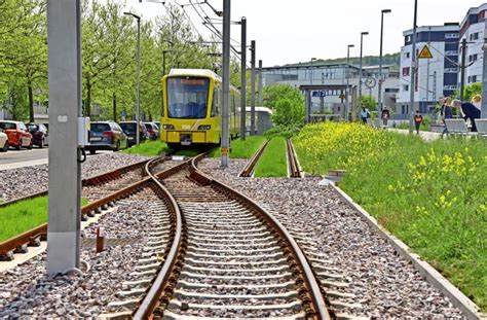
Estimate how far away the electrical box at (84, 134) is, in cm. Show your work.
Endpoints: (84, 116), (84, 147)
Real span ≈ 32.5 cm
Span in pixels = 147 - 116 = 31 px
Focal length ≈ 720 px
Depth = focal length × real span / span in pixels = 720 × 32.5 / 31 = 754.8 cm
